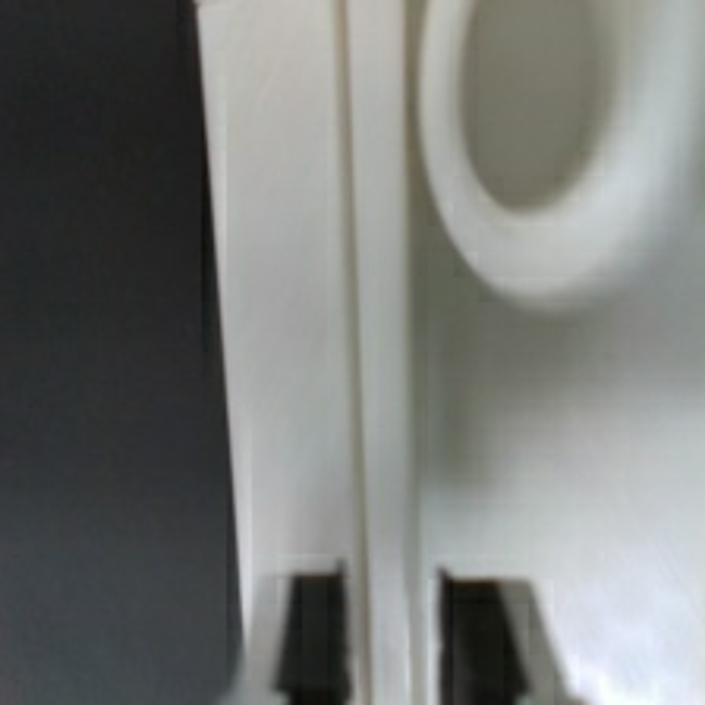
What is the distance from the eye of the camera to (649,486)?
0.096 meters

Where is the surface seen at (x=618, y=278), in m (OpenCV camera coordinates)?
(0.048, -0.007, 0.092)

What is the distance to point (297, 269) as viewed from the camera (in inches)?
3.21

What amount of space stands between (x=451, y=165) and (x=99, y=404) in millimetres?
87

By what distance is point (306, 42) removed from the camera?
76mm

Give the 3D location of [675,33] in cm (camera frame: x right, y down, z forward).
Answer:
(5.4, -3.0, 8.5)

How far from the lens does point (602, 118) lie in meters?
0.089

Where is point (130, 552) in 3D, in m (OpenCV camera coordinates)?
(-0.056, 0.028, 0.122)

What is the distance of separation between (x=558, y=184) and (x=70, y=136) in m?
0.103

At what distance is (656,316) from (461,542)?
0.145 ft

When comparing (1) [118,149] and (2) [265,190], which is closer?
(2) [265,190]

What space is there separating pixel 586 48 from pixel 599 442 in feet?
0.136

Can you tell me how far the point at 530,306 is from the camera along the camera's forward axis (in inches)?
3.75

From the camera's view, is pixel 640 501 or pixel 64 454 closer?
pixel 640 501

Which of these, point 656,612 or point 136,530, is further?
point 136,530

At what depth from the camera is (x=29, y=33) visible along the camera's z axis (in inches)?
4.29

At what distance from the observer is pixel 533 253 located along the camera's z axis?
9.3 cm

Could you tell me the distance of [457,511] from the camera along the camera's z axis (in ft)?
0.338

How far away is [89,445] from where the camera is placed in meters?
0.120

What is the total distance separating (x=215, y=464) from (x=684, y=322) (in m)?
0.098

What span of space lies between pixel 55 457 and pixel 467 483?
0.325 feet
